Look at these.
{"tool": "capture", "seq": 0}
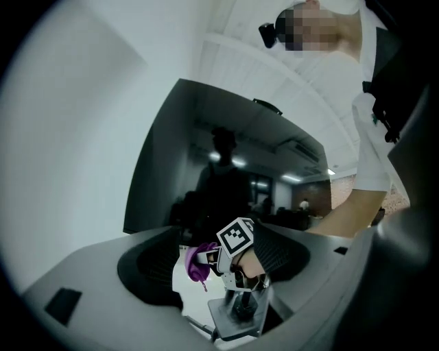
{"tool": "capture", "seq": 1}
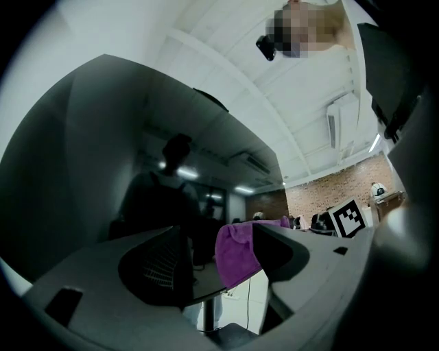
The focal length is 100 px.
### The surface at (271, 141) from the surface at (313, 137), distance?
approx. 3.8 ft

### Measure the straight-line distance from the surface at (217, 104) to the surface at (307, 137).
approx. 9.2 ft

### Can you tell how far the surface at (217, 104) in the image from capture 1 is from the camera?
approx. 1.7 ft

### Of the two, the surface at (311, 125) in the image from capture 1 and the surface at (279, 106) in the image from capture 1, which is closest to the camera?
the surface at (279, 106) in the image from capture 1

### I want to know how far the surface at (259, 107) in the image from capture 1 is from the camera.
approx. 5.1 ft

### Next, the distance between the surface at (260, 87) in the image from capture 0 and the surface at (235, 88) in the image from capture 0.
approx. 1.3 ft

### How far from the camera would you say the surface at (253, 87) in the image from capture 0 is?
approx. 4.5 ft

